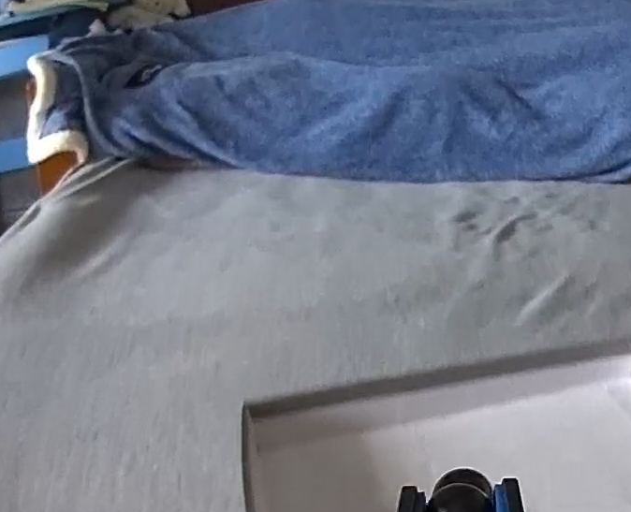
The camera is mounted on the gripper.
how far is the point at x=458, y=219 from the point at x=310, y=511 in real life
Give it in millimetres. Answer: Around 494 mm.
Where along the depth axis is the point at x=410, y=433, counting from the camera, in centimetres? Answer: Close to 34.8 cm.
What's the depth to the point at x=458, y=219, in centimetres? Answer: It's about 71.5 cm away.
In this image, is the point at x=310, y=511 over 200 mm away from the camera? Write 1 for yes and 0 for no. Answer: 1
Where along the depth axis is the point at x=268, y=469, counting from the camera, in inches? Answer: Depth: 13.0 in.
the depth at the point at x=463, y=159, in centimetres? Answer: 94.1 cm, roughly.
